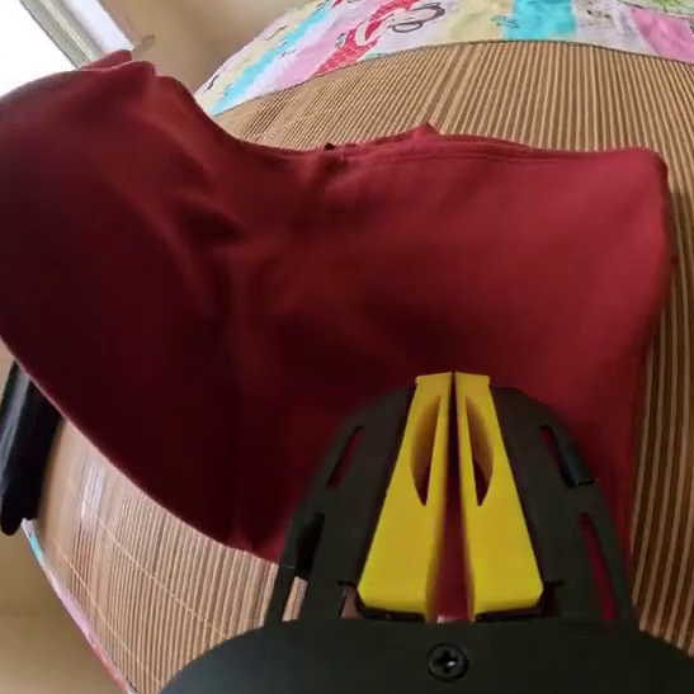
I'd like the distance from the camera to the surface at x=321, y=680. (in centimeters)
4

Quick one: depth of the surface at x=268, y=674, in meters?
0.04

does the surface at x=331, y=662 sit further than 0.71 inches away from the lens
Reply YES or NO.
YES

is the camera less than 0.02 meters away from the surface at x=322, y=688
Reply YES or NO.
NO

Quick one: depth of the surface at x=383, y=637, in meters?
0.04

